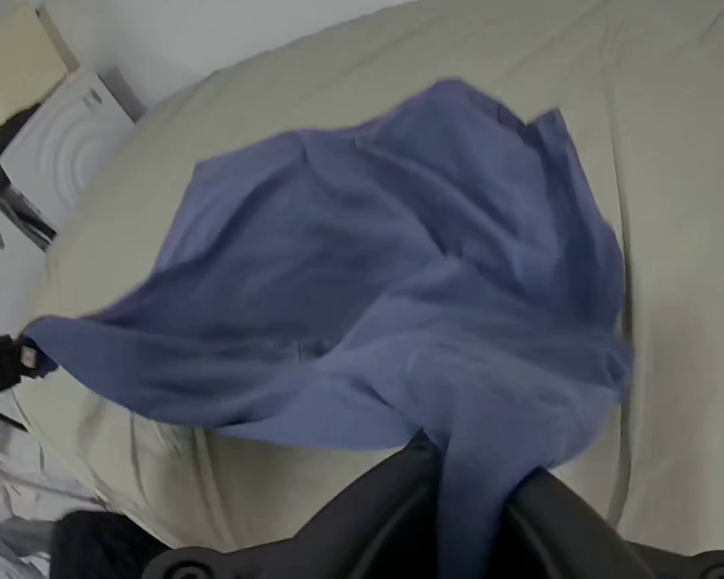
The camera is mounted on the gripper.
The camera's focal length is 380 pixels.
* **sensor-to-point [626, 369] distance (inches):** 8.1
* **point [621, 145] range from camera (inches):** 11.6
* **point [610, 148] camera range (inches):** 11.8
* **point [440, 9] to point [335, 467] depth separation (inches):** 15.5
